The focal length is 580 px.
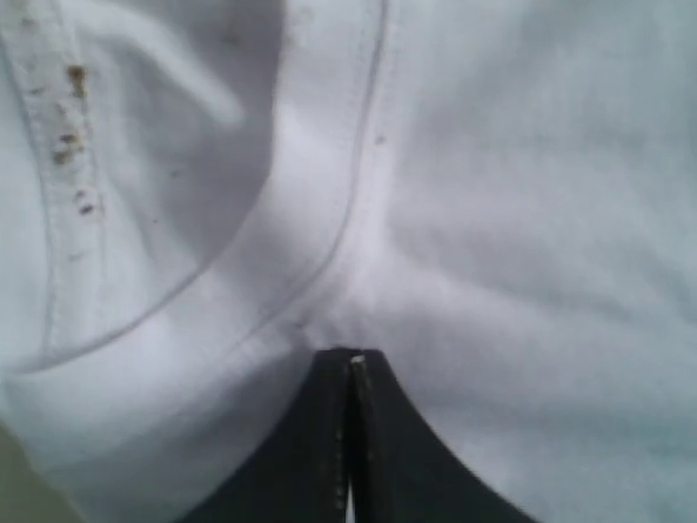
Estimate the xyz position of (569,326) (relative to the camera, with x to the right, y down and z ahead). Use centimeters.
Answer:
(4.8, 1.4, 12.7)

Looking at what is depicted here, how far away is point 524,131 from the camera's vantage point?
0.401ft

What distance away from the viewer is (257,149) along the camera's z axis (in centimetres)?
11.7

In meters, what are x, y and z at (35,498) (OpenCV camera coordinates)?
(-0.066, 0.050, 0.125)

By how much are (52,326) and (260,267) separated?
0.042 m

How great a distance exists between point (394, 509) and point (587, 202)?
84mm

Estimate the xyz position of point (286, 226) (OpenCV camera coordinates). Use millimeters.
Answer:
(-13, -7, 117)

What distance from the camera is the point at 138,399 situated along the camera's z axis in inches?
4.54

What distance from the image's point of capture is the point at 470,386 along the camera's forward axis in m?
0.126

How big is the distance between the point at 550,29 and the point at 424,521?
101 millimetres

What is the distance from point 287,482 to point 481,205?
73mm

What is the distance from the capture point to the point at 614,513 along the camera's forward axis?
0.435 feet

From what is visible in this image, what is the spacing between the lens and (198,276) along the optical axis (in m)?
0.118

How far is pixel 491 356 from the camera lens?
12.6 centimetres

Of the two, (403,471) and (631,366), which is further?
(631,366)

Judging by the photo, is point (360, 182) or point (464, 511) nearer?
point (464, 511)

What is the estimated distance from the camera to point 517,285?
125 millimetres

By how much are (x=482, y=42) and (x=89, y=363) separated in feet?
0.335

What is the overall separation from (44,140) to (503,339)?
0.333 feet

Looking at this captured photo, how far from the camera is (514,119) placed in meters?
0.122

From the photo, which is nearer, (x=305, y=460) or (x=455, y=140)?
(x=305, y=460)
